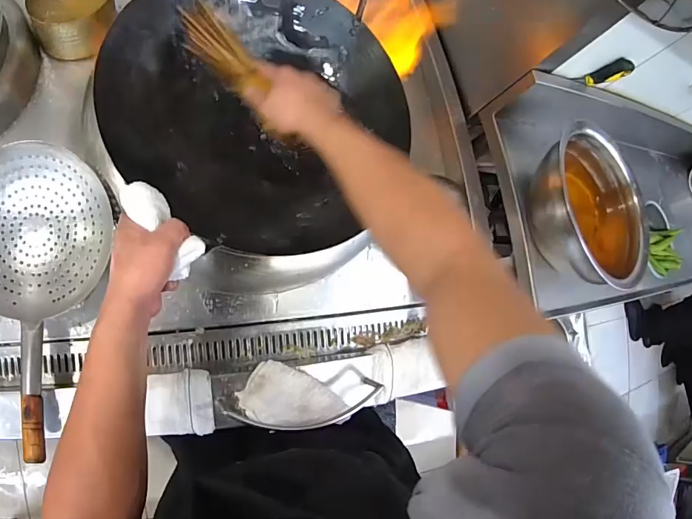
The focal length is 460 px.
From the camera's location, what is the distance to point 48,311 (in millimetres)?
529

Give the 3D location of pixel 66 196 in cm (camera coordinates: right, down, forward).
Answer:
(-39.7, -9.8, 56.5)

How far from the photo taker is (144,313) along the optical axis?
0.391 metres

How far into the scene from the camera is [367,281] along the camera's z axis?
144.7 centimetres

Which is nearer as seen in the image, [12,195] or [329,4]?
[12,195]

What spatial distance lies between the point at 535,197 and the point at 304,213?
42.6cm

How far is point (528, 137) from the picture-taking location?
2.828ft

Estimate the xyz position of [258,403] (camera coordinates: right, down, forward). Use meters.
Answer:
(-0.113, 0.194, 0.587)

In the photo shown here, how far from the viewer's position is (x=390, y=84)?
25.88 inches

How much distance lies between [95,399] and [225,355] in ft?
1.222

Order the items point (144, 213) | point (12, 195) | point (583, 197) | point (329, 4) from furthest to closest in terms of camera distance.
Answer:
point (583, 197) → point (329, 4) → point (12, 195) → point (144, 213)

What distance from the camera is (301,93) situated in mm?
498

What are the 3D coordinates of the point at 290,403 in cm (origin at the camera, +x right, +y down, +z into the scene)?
(-7.4, 20.6, 62.9)

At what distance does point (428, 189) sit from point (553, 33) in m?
0.537

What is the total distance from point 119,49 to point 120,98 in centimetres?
7.2

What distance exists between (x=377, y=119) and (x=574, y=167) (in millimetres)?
437

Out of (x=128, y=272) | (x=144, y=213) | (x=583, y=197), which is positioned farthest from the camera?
(x=583, y=197)

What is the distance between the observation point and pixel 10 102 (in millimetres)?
569

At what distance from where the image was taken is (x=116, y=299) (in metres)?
0.372

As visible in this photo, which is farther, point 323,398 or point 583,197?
point 583,197

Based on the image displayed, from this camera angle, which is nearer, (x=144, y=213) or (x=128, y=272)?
(x=128, y=272)

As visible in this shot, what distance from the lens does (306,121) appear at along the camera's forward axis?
49.4 centimetres

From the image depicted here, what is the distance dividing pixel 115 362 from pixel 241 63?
43.7 centimetres
